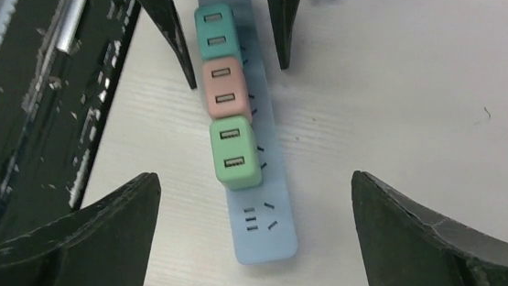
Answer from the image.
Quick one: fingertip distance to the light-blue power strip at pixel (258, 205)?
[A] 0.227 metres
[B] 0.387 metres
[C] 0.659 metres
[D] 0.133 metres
[D]
